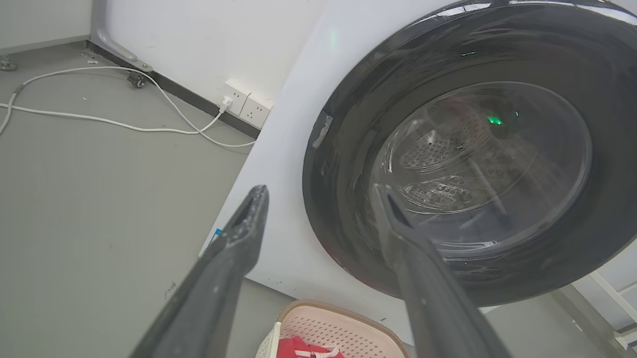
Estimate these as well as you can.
Can you see the basket? Answer yes or no.
Yes.
distance camera the point at (151, 8)
Answer in m.
Roughly 0.866 meters.
So how far away from us is the point at (396, 115) in this picture? Answer in m.
Roughly 0.333 meters.
